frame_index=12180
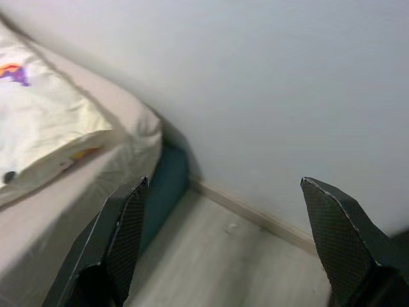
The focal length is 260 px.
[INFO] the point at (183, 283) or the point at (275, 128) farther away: point at (183, 283)
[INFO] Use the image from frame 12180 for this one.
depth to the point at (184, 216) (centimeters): 82.8
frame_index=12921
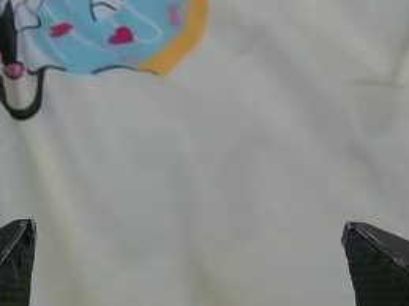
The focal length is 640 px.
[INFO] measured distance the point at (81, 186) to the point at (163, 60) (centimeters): 7.8
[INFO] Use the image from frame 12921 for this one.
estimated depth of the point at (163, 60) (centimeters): 29.8
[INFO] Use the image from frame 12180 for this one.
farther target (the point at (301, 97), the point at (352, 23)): point at (301, 97)
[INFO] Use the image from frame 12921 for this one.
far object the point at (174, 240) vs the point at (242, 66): point at (242, 66)
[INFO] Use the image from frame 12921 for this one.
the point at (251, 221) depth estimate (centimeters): 23.4
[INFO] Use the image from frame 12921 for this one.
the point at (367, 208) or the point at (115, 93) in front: point at (367, 208)
